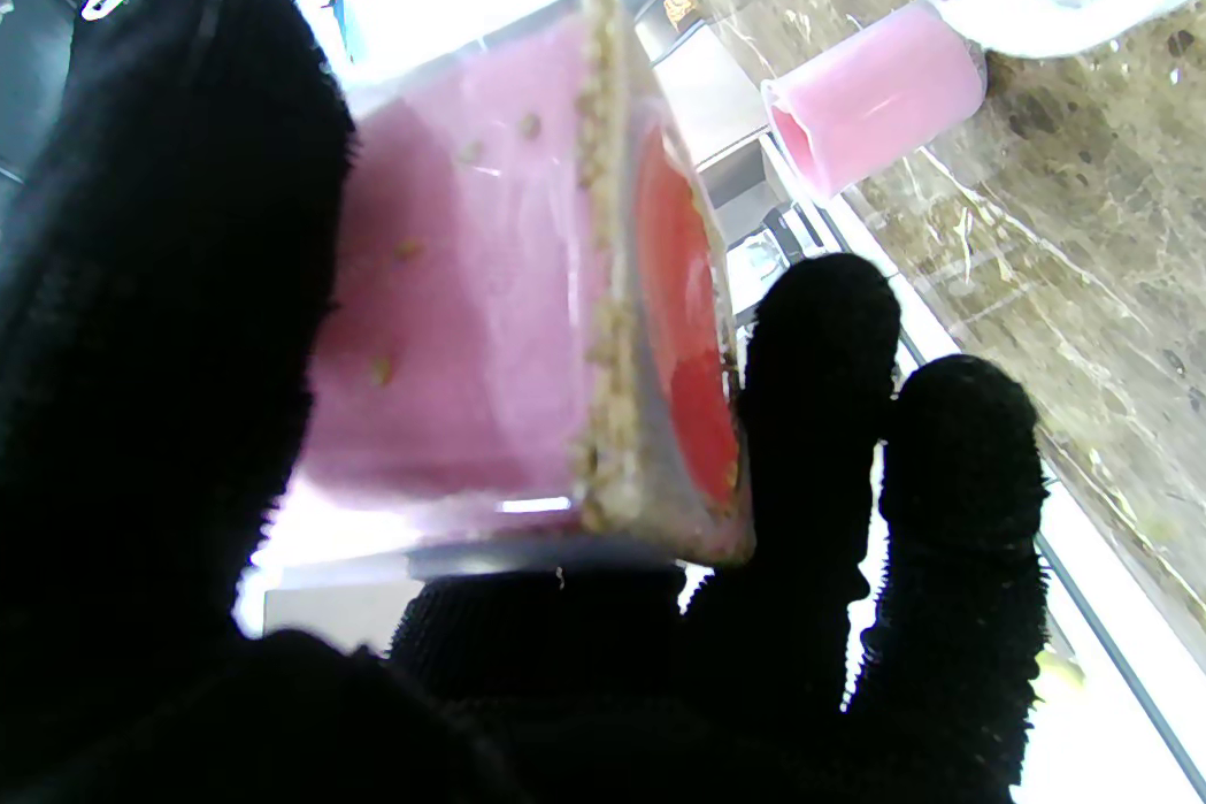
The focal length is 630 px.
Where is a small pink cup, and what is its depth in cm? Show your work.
Position in the image: (892, 85)
Edge pixels: (848, 40), (910, 151)
Size in pixels = √((910 − 848)² + (151 − 40)²) = 127 px
Real size ≈ 5.8 cm
Distance from the camera = focal length × real size / size in pixels = 630 × 5.8 / 127 = 28.8 cm
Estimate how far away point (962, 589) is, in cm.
9.2
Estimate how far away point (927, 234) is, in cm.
42.3
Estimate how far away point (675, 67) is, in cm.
89.2
